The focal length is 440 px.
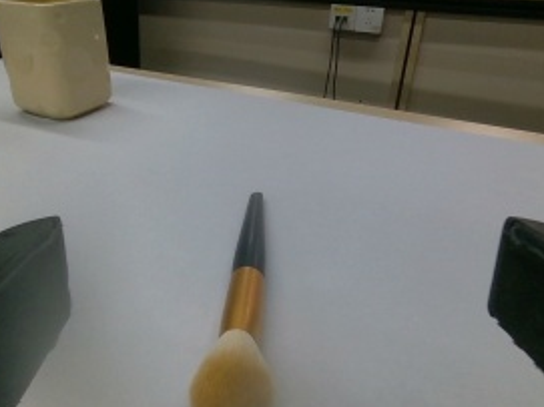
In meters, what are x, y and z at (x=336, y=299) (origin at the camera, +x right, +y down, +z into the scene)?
(0.031, 0.048, 0.220)

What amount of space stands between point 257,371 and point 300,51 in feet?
4.880

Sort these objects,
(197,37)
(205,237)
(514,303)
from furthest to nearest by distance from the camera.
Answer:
(197,37) → (205,237) → (514,303)

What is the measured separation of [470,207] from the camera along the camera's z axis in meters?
0.307

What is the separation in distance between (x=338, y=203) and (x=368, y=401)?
0.153 meters

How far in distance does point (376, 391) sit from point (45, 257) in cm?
14.5

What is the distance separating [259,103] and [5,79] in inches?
13.43

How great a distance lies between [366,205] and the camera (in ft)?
0.996

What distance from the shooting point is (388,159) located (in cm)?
37.2

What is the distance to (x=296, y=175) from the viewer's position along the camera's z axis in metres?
0.337

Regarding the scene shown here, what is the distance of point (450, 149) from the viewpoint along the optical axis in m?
0.398

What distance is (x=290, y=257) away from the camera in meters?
0.248

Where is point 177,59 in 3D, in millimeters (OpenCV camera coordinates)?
(-369, -563, 1670)

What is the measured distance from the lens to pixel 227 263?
0.788 feet

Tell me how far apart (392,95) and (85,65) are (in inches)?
49.50

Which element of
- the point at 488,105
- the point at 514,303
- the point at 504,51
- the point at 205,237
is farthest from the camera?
the point at 488,105

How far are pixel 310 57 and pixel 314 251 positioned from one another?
1373mm

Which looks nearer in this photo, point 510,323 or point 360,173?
point 510,323

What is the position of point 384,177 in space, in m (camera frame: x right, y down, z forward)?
(0.085, -0.020, 0.341)

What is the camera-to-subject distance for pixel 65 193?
0.973 feet

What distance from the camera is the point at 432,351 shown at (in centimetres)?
19.5

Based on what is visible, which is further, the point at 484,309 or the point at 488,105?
the point at 488,105

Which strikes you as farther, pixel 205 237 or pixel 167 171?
pixel 167 171
